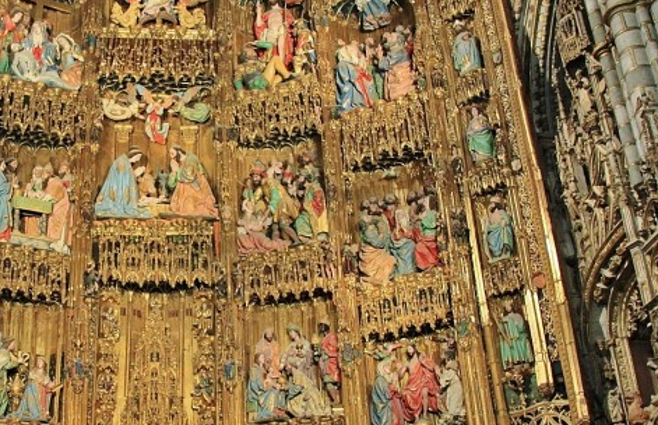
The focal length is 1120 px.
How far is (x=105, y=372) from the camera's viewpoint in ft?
55.5

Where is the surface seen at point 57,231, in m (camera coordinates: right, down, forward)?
(-4.40, 0.31, 17.80)

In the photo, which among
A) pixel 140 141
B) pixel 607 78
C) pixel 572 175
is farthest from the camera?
pixel 140 141

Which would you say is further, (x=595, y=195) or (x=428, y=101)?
(x=428, y=101)

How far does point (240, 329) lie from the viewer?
17.4 m

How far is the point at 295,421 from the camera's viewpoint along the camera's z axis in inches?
662

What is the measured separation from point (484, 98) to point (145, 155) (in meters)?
5.72

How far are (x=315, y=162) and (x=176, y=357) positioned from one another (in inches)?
160

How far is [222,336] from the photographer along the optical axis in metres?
17.3

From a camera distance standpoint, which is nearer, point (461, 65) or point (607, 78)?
point (607, 78)

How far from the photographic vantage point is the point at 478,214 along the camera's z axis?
17.1m

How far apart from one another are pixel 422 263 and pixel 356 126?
2.68 m

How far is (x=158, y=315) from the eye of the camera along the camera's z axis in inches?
695

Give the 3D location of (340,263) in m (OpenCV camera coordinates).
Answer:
(0.16, 0.80, 17.59)

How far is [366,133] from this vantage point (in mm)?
18448

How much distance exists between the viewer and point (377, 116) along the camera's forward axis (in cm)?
1849

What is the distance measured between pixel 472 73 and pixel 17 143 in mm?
7561

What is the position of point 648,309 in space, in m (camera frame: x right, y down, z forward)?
(3.11, 0.96, 11.48)

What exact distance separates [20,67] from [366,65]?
19.6ft

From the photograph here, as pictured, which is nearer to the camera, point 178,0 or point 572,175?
point 572,175

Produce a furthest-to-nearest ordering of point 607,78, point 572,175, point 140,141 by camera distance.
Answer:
point 140,141, point 572,175, point 607,78

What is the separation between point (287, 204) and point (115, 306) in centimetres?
330

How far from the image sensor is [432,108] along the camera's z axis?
18191mm
